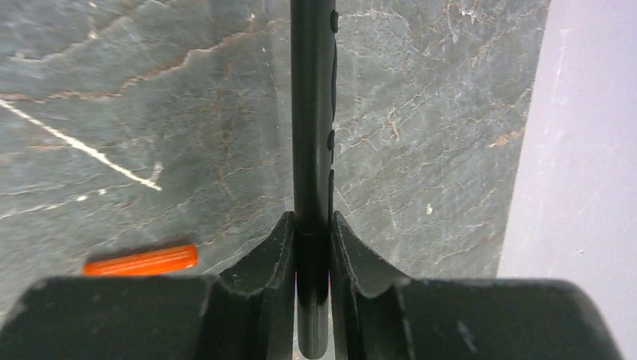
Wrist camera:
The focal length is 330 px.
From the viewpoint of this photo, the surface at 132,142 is 5.1 inches away.
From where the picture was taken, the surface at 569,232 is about 13.2 inches away.
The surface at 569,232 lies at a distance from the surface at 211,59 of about 15.0 inches.
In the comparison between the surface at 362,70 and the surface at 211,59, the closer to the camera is the surface at 211,59.
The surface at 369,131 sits 8.0 inches from the camera.
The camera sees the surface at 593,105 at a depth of 12.2 inches.
